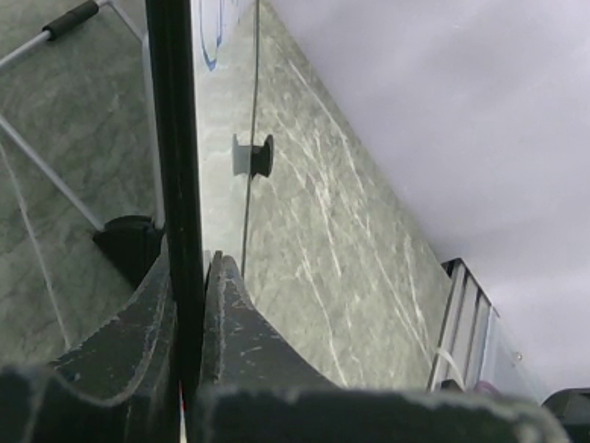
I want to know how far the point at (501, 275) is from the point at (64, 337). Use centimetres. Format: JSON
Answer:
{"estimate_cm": 56.9}
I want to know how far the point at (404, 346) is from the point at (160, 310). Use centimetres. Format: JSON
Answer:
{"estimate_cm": 47.4}
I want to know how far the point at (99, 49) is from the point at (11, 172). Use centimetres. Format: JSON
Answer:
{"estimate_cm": 12.6}
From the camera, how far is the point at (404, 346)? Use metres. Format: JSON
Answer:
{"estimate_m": 0.552}
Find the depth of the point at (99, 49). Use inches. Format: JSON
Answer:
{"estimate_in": 15.0}
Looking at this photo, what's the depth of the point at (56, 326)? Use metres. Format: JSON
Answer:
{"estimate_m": 0.283}
